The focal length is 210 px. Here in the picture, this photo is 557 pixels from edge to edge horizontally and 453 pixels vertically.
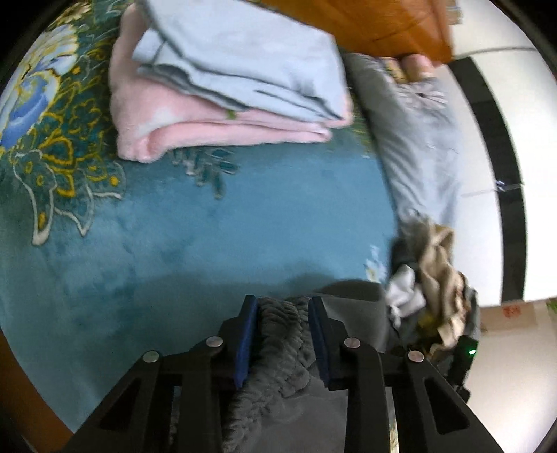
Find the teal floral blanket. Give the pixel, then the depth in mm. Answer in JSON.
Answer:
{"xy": [208, 227], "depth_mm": 182}

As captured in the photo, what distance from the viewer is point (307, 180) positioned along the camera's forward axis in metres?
0.287

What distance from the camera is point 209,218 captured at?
184 mm

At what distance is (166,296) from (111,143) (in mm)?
138

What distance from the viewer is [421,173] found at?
474 millimetres

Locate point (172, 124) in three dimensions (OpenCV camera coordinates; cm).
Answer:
(-8.0, -8.8, 12.5)

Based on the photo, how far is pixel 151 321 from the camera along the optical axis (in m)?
0.136

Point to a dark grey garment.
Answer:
[278,348]

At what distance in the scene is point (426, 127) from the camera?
62.1 centimetres

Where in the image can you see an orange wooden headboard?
(366, 21)

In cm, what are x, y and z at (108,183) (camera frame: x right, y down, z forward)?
(-13.5, -4.8, 12.1)

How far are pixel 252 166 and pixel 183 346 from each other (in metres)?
0.191

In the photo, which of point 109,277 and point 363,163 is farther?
point 363,163

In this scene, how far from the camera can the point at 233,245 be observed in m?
0.198

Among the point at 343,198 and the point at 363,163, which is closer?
the point at 343,198

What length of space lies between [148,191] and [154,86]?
0.278 feet

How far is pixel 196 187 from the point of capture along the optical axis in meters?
0.177

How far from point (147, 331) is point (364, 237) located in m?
0.370

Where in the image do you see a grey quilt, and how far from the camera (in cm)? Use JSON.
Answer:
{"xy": [417, 139], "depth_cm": 44.0}

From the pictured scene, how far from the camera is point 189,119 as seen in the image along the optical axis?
0.414ft

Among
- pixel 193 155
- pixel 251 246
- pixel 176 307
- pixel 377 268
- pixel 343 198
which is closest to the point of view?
pixel 176 307
